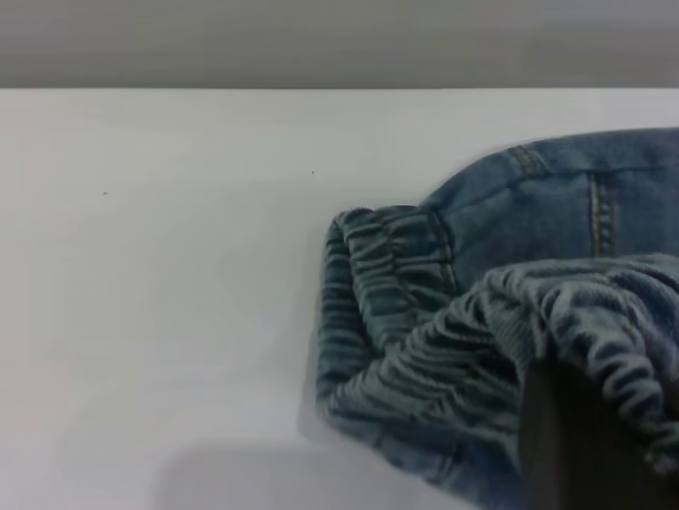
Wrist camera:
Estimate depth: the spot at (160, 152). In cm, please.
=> Roughly 28.4 centimetres from the viewpoint.
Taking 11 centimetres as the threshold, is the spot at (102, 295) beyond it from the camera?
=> yes
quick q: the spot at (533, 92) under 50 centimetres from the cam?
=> yes
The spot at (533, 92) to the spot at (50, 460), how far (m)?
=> Best guess: 0.266 metres.
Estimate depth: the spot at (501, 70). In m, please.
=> The camera is 0.355 metres from the spot at (501, 70).
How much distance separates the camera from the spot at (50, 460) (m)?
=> Its depth is about 0.226 metres.
